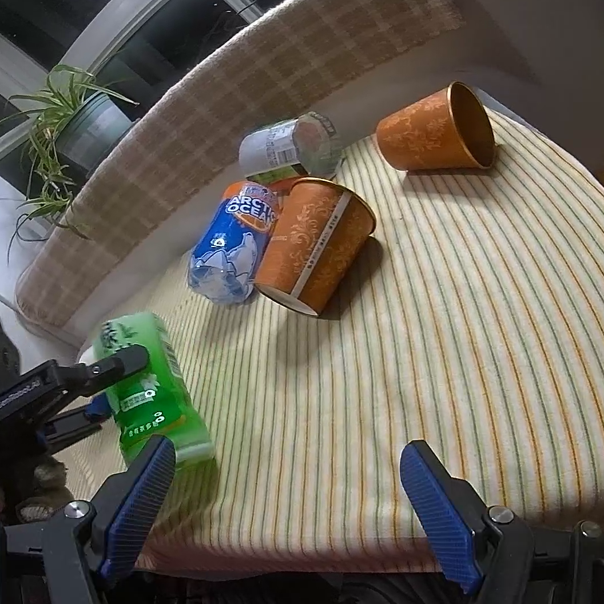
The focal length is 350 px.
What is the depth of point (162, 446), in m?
0.106
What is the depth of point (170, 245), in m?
0.538
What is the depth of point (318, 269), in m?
0.230
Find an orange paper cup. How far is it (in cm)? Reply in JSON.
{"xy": [326, 221], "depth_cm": 22.7}
